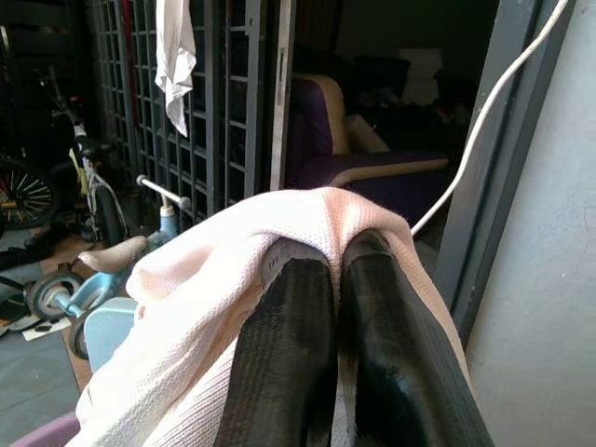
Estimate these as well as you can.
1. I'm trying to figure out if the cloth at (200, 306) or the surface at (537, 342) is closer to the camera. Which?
The cloth at (200, 306) is the nearer one.
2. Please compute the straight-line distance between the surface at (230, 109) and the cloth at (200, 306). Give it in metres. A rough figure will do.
Around 1.17 metres.
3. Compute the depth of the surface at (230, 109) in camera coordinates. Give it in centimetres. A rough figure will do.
That's 119 centimetres.
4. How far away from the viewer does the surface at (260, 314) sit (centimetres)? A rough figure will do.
7 centimetres or so.
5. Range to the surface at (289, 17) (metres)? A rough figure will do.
Approximately 1.06 metres.
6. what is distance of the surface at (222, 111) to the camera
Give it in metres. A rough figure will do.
Looks like 1.20 metres.
